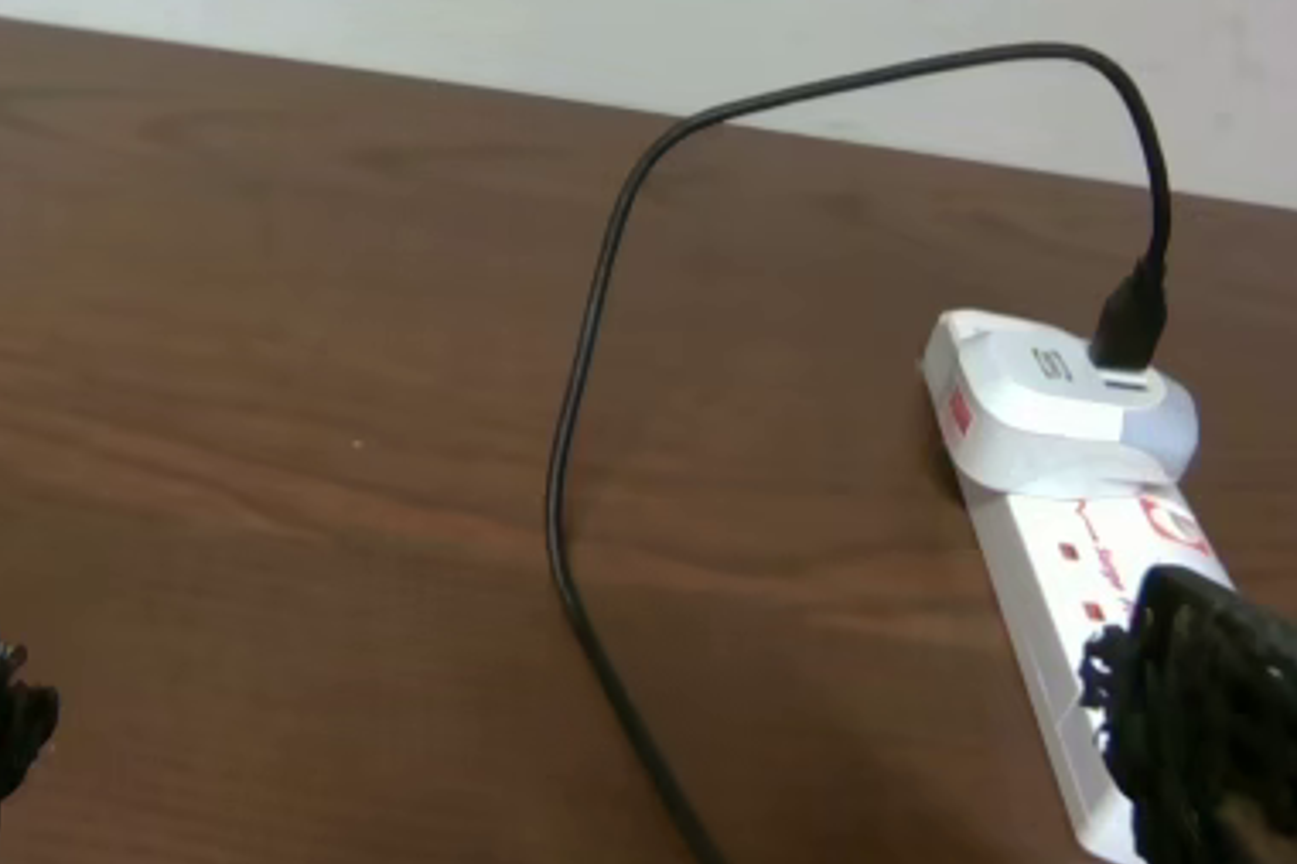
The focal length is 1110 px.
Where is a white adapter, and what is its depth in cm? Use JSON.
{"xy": [1073, 438], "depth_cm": 32.9}
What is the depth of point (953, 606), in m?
0.32
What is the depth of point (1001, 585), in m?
0.33
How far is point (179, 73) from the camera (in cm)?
58.8
